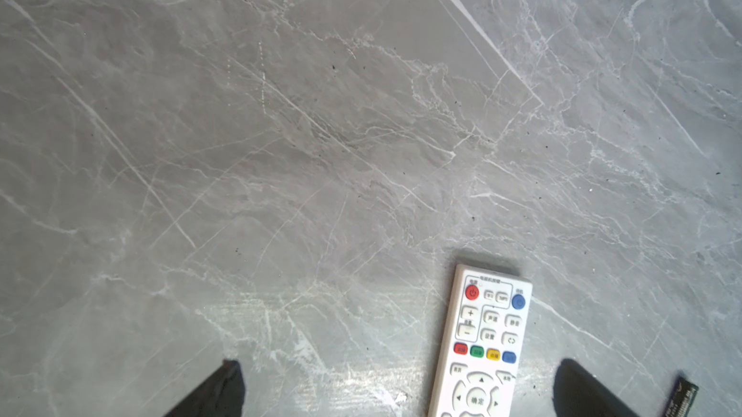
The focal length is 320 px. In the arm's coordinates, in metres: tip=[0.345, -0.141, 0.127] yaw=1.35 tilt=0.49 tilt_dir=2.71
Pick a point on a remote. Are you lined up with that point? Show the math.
Remote: at (490, 298)
Where the gripper would land: (377, 281)
Error right in the picture ≈ 0.069 m
Error up in the picture ≈ -0.007 m
Picture right, in the arm's axes = (cos(yaw), sin(yaw)) = (cos(1.35), sin(1.35)) = (0.219, 0.976)
Picture up, in the arm's axes = (-sin(yaw), cos(yaw)) = (-0.976, 0.219)
Move = error right × picture right + error up × picture up = 0.069 × (0.219, 0.976) + (-0.007) × (-0.976, 0.219) = (0.022, 0.066) m
Goal = tip + move = (0.345, -0.141) + (0.022, 0.066) = (0.367, -0.075) m
Distance to move = √(0.022² + 0.066²) = 0.070 m
Lined up (within 0.02 m)? 0.070 ≥ 0.02, so no
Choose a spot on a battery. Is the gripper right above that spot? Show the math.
Battery: at (684, 391)
Where the gripper would land: (377, 281)
Error right in the picture ≈ 0.217 m
Error up in the picture ≈ -0.076 m
Picture right, in the arm's axes = (cos(yaw), sin(yaw)) = (cos(1.35), sin(1.35)) = (0.219, 0.976)
Picture up, in the arm's axes = (-sin(yaw), cos(yaw)) = (-0.976, 0.219)
Move = error right × picture right + error up × picture up = 0.217 × (0.219, 0.976) + (-0.076) × (-0.976, 0.219) = (0.122, 0.195) m
Goal = tip + move = (0.345, -0.141) + (0.122, 0.195) = (0.467, 0.054) m
Distance to move = √(0.122² + 0.195²) = 0.230 m
Lined up (within 0.02 m)? 0.230 ≥ 0.02, so no
